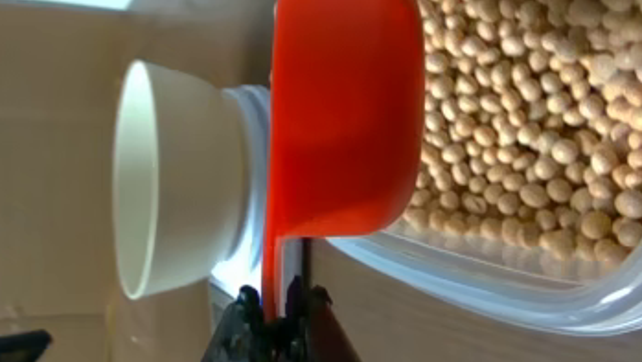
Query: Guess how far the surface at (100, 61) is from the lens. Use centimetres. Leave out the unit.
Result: 113.0
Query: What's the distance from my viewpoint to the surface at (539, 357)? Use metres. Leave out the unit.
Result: 0.231
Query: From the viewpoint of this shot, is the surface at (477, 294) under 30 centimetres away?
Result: yep
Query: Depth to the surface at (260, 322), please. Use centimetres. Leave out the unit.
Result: 8.8
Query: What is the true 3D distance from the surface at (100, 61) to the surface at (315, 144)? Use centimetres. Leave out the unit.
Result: 114.2
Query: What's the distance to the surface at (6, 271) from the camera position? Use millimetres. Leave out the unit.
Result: 1085
